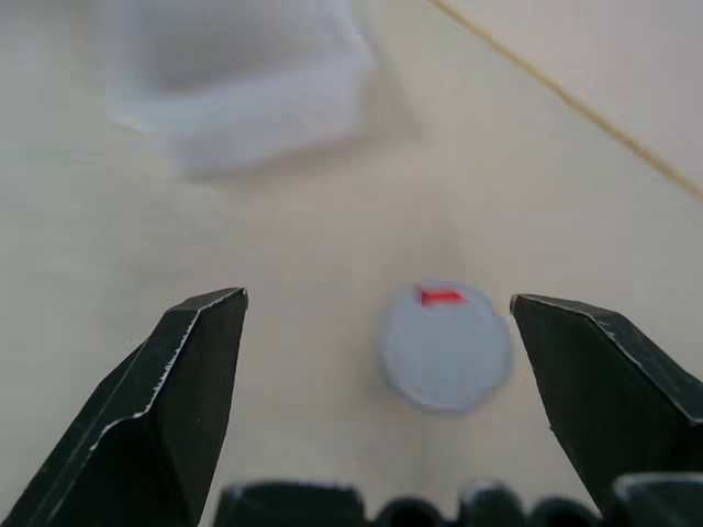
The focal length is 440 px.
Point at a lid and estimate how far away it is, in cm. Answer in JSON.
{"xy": [444, 346], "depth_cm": 16.3}
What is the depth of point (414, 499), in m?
0.062
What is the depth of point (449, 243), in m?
0.186
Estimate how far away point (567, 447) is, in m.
0.080
